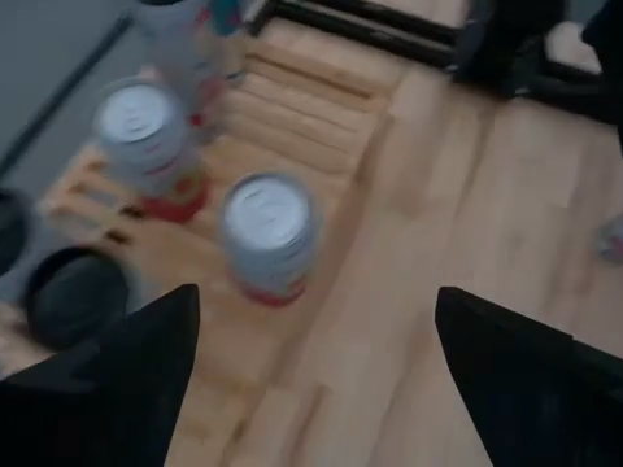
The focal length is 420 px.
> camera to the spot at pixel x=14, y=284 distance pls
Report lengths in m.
Relative to the camera, the spot at pixel x=14, y=284 sits at a depth of 0.199 meters.
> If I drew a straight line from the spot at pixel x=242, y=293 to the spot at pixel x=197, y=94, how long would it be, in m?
Measured point to point, the spot at pixel x=242, y=293 and the spot at pixel x=197, y=94 are 0.167 meters apart.
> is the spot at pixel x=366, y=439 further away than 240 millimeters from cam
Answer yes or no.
yes
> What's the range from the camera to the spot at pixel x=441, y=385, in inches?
Measured from the camera, the spot at pixel x=441, y=385 is 19.2 inches away.
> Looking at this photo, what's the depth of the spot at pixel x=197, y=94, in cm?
The z-distance from the camera to the spot at pixel x=197, y=94 is 33.7 centimeters.
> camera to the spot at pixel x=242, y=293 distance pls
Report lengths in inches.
From the lens, the spot at pixel x=242, y=293 is about 13.6 inches away.
